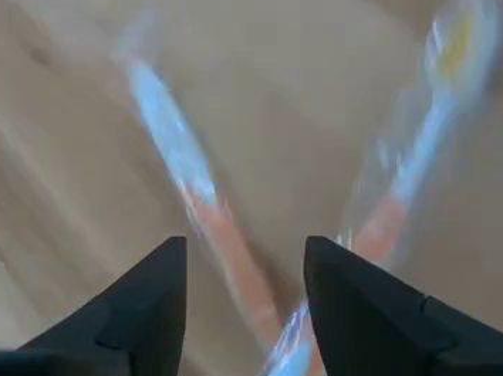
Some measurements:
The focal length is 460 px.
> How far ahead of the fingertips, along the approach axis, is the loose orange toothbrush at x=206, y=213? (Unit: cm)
4.6cm
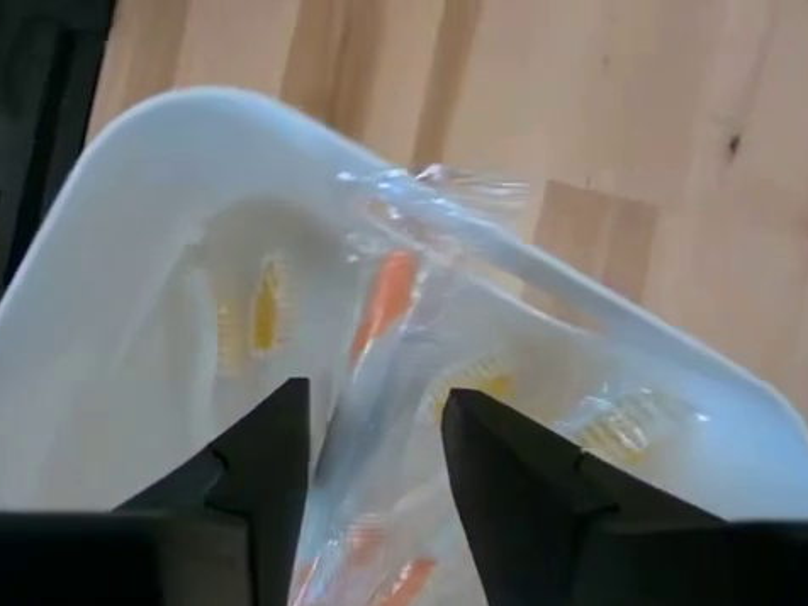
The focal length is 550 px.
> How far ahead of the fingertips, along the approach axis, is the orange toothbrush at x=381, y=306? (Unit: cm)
5.9cm
